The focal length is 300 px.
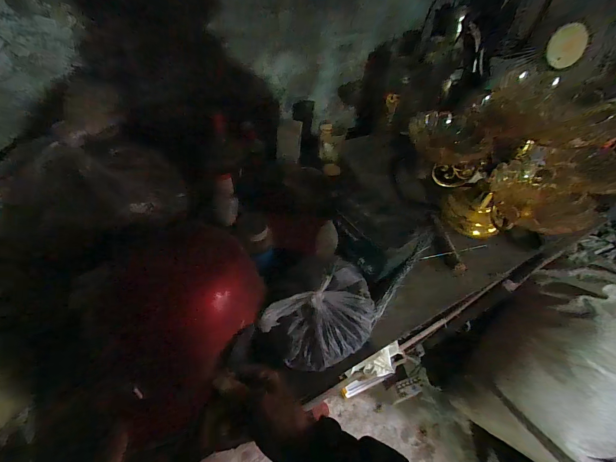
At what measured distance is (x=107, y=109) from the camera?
50.5cm

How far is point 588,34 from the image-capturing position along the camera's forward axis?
68.3 centimetres

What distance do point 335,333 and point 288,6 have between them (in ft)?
2.15

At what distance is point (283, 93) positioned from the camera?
2.412 ft

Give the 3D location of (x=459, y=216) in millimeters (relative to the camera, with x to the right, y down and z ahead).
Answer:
(340, -31, 670)

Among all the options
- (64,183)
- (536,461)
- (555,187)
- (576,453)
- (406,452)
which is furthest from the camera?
(406,452)

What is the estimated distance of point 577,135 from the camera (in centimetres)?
54.6

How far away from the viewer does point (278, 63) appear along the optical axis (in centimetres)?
69.1

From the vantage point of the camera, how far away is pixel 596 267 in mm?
883

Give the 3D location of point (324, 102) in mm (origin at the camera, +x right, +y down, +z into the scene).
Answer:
(45, -347, 811)

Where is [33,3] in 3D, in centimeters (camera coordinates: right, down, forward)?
(-40.2, -33.3, 44.0)

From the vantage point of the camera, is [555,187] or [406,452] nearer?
[555,187]

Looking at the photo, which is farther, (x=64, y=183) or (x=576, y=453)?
(x=576, y=453)

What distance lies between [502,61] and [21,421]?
1.15 metres

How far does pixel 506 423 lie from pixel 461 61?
1.21 meters

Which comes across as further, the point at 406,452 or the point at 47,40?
the point at 406,452

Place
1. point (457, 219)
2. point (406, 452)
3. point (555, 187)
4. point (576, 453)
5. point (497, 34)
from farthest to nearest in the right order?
point (406, 452) → point (576, 453) → point (497, 34) → point (457, 219) → point (555, 187)

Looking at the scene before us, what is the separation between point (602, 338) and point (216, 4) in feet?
4.52

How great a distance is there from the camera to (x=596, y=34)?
0.68 m

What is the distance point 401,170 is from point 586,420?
96.7 centimetres

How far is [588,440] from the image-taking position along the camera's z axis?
0.92 metres

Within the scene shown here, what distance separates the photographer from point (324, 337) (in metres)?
0.45

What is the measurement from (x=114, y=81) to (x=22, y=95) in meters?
0.13
